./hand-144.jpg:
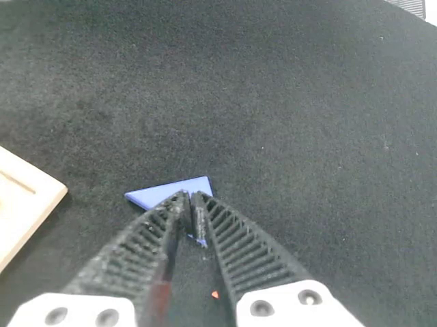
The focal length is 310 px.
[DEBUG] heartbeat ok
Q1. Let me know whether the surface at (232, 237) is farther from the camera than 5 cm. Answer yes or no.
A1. yes

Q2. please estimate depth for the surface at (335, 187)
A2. The camera sees the surface at (335, 187) at a depth of 21.0 cm.

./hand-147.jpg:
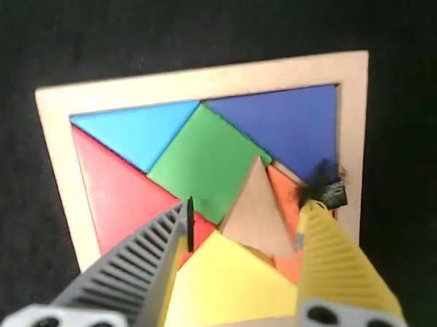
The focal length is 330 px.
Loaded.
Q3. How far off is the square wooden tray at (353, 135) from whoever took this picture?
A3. Seen from the camera, the square wooden tray at (353, 135) lies at a depth of 13.1 cm.

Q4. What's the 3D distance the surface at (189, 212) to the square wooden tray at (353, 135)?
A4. The straight-line distance between the surface at (189, 212) and the square wooden tray at (353, 135) is 7.0 cm.

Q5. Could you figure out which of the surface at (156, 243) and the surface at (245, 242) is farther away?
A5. When the surface at (156, 243) and the surface at (245, 242) are compared by camera distance, the farther is the surface at (245, 242).

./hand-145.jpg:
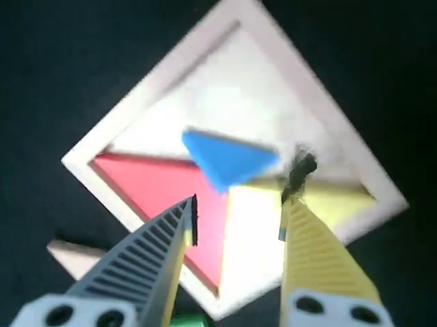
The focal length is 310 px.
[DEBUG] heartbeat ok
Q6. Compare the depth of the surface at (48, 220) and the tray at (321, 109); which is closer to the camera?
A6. Of the surface at (48, 220) and the tray at (321, 109), the camera is closer to the tray at (321, 109).

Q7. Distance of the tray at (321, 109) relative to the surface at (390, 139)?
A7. The direct distance between the surface at (390, 139) and the tray at (321, 109) works out to 3.5 cm.

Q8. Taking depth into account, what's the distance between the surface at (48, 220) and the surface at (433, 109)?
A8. The vector from the surface at (48, 220) to the surface at (433, 109) has a length of 20.0 cm.

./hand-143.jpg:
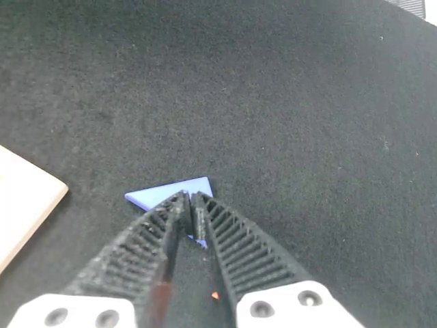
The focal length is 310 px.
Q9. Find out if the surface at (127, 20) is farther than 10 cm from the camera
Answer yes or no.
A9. yes

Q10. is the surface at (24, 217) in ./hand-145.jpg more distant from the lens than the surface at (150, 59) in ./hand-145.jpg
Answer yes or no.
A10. yes

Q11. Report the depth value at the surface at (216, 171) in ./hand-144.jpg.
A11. As far as I can tell, the surface at (216, 171) in ./hand-144.jpg is 19.6 cm from the camera.

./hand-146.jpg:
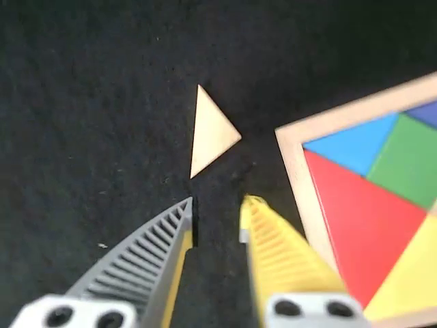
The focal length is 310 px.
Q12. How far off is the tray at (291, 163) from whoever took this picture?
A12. The tray at (291, 163) lies at roughly 15.8 cm from the camera.

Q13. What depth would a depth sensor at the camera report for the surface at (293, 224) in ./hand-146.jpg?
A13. The distance from the camera to the surface at (293, 224) in ./hand-146.jpg comes out to 16.8 cm.

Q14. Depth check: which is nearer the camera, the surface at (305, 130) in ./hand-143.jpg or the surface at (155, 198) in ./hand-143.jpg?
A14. Comparing the surface at (305, 130) in ./hand-143.jpg with the surface at (155, 198) in ./hand-143.jpg, the nearer to the camera is the surface at (155, 198) in ./hand-143.jpg.

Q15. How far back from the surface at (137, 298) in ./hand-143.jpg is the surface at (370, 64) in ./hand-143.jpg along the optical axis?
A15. The depth of the surface at (370, 64) in ./hand-143.jpg exceeds that of the surface at (137, 298) in ./hand-143.jpg by 18.2 cm.

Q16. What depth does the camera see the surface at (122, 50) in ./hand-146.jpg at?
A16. From where the picture was taken, the surface at (122, 50) in ./hand-146.jpg is about 16.4 cm away.

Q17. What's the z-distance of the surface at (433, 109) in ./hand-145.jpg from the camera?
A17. As far as I can tell, the surface at (433, 109) in ./hand-145.jpg is 13.6 cm from the camera.

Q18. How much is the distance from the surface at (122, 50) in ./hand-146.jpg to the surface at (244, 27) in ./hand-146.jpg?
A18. The 3D distance between the surface at (122, 50) in ./hand-146.jpg and the surface at (244, 27) in ./hand-146.jpg comes to 6.5 cm.

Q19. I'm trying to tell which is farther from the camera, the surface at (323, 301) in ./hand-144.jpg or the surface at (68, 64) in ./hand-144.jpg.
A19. Comparing the surface at (323, 301) in ./hand-144.jpg with the surface at (68, 64) in ./hand-144.jpg, the object at greater depth is the surface at (68, 64) in ./hand-144.jpg.

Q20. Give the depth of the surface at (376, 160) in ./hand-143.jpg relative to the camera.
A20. The camera is separated from the surface at (376, 160) in ./hand-143.jpg by 22.6 cm.

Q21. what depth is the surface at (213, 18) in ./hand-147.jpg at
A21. The surface at (213, 18) in ./hand-147.jpg sits 11.7 cm from the camera.

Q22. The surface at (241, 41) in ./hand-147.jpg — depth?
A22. Along the camera's viewing axis, the surface at (241, 41) in ./hand-147.jpg is 12.0 cm out.

